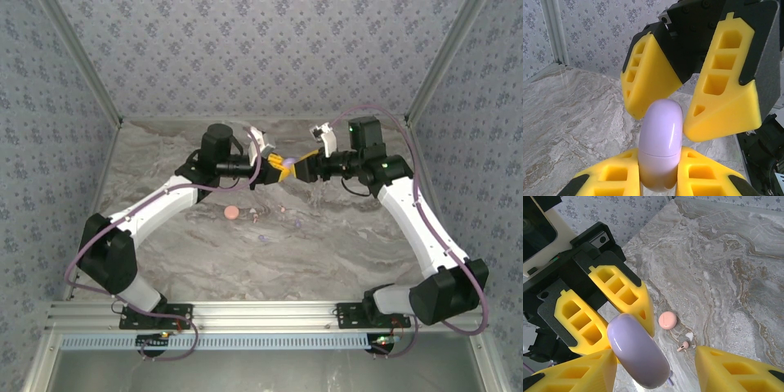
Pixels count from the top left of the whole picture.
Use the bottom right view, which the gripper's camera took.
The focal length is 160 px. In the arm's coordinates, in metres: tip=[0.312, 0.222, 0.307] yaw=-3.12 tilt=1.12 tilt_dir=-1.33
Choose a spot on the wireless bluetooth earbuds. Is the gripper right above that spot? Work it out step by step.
Wireless bluetooth earbuds: at (682, 347)
Spot straight below the gripper: (655, 354)
Offset right in the picture ~ -0.059 m (as if seen from straight overhead; perspective puts the point's pixel right of the landing spot)
Offset up in the picture ~ 0.091 m
Picture right, in the arm's axes = (cos(yaw), sin(yaw)) = (cos(-3.12), sin(-3.12)) = (-1.000, -0.022)
Picture up, in the arm's axes = (-sin(yaw), cos(yaw)) = (0.022, -1.000)
Move = offset right * picture right + offset up * picture up = -0.059 * (-1.000, -0.022) + 0.091 * (0.022, -1.000) = (0.061, -0.090) m
New position = tip + move = (0.312, 0.222) + (0.061, -0.090) = (0.373, 0.132) m
Distance to move = sqrt(0.061**2 + (-0.090)**2) = 0.109 m
Lined up (within 0.02 m)? 0.109 >= 0.02, so no
